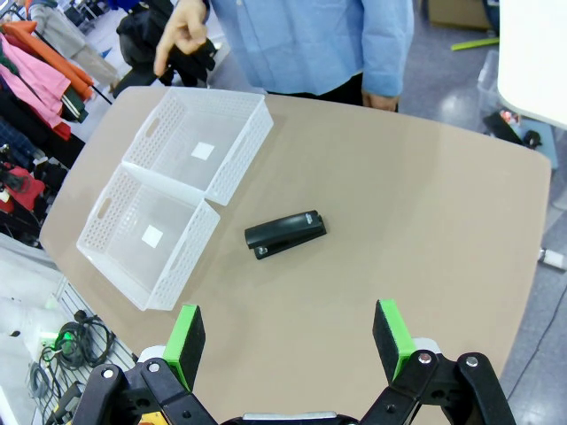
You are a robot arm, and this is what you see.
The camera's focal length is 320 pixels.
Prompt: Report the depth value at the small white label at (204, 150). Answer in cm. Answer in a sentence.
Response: Seen from the camera, the small white label at (204, 150) lies at a depth of 65.8 centimetres.

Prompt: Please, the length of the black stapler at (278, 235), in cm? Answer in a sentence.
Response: The overall length of the black stapler at (278, 235) works out to 11.3 centimetres.

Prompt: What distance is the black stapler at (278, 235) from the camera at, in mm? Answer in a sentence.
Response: Seen from the camera, the black stapler at (278, 235) lies at a depth of 463 millimetres.

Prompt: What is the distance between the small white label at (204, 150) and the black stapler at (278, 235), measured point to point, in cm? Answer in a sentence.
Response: A string stretched from the small white label at (204, 150) to the black stapler at (278, 235) would measure 30.5 centimetres.

